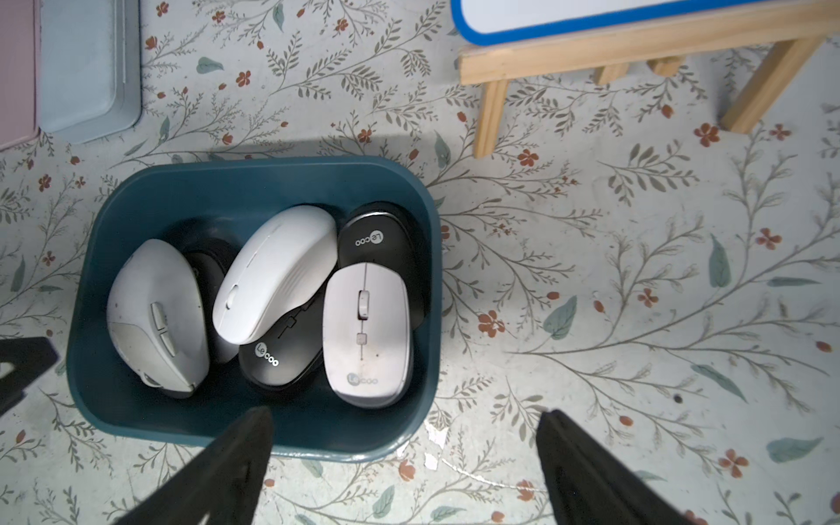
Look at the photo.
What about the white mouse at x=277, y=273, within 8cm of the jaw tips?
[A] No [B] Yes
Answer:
[A]
